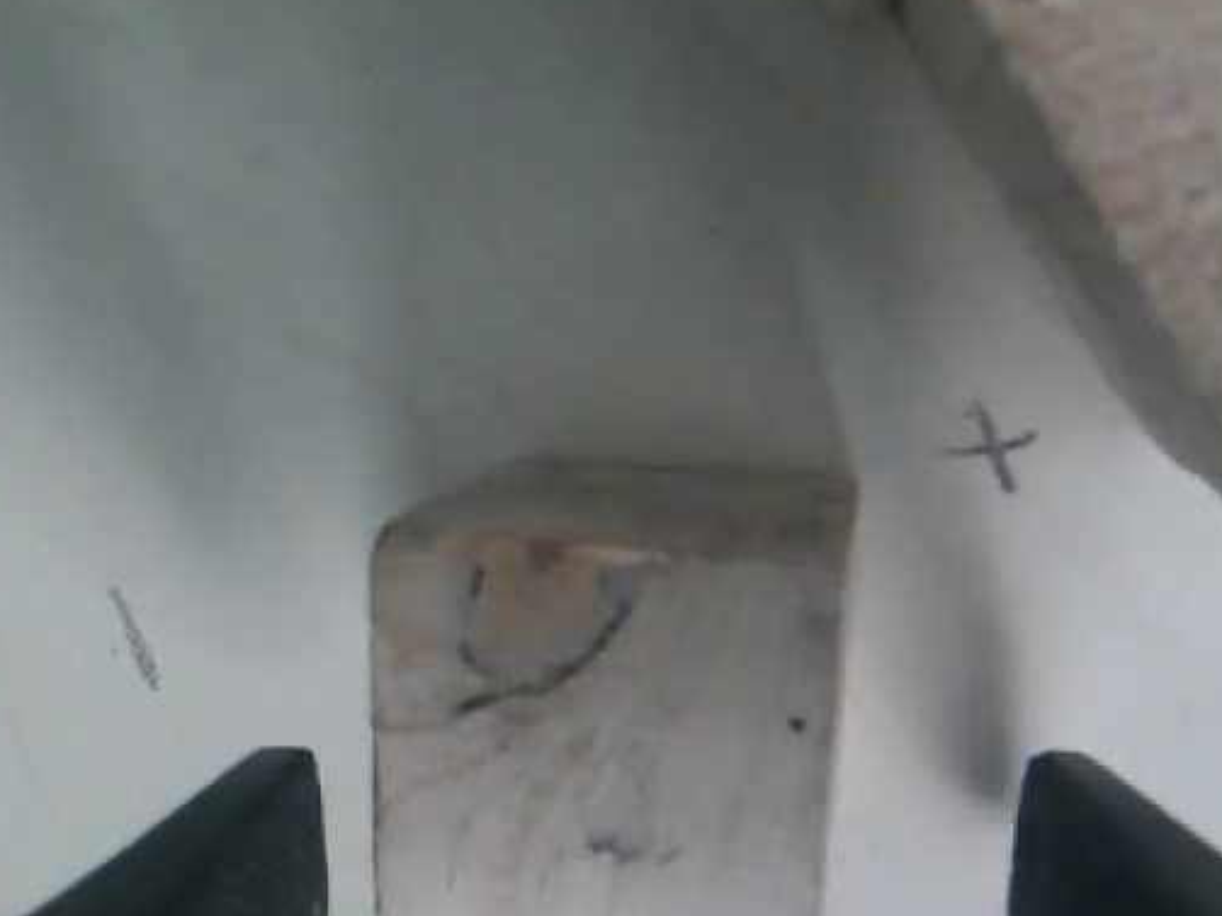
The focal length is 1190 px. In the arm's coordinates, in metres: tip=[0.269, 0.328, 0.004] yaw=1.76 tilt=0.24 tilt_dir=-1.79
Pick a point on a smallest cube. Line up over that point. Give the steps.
Smallest cube: pixel (606, 749)
Spot straight below the gripper: (661, 823)
Offset right in the picture ≈ -0.002 m
Offset up in the picture ≈ 0.017 m
Picture right, in the arm's axes = (cos(yaw), sin(yaw)) = (cos(1.76), sin(1.76)) = (-0.188, 0.982)
Picture up, in the arm's axes = (-sin(yaw), cos(yaw)) = (-0.982, -0.188)
Move = offset right · picture right + offset up · picture up = -0.002 · (-0.188, 0.982) + 0.017 · (-0.982, -0.188) = (-0.016, -0.005) m
New position = tip + move = (0.269, 0.328) + (-0.016, -0.005) = (0.253, 0.323) m
Distance to move = √((-0.016)² + (-0.005)²) = 0.017 m
Lined up before the move (within 0.02 m)? 0.017 < 0.02, so yes
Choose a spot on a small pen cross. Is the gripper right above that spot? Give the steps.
Small pen cross: pixel (994, 448)
Spot straight below the gripper: (661, 823)
Offset right in the picture ≈ 0.029 m
Offset up in the picture ≈ 0.036 m
Picture right, in the arm's axes = (cos(yaw), sin(yaw)) = (cos(1.76), sin(1.76)) = (-0.188, 0.982)
Picture up, in the arm's axes = (-sin(yaw), cos(yaw)) = (-0.982, -0.188)
Move = offset right · picture right + offset up · picture up = 0.029 · (-0.188, 0.982) + 0.036 · (-0.982, -0.188) = (-0.041, 0.022) m
New position = tip + move = (0.269, 0.328) + (-0.041, 0.022) = (0.228, 0.350) m
Distance to move = √((-0.041)² + 0.022²) = 0.047 m
Lined up (within 0.02 m)? 0.047 ≥ 0.02, so no
